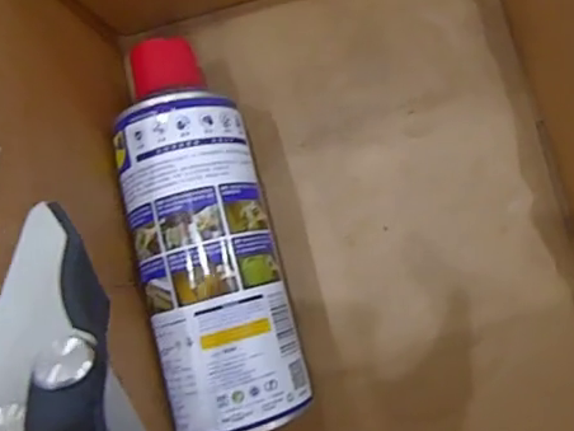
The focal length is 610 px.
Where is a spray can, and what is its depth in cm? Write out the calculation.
Position in the image: (197, 210)
Opposite edges: (135, 253), (269, 222)
Size in pixels = √((269 − 135)² + (253 − 222)²) = 138 px
True size ≈ 6.2 cm
Distance from the camera = focal length × true size / size in pixels = 610 × 6.2 / 138 = 27.4 cm
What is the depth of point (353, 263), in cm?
33.1
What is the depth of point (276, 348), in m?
0.277
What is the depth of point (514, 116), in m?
0.335
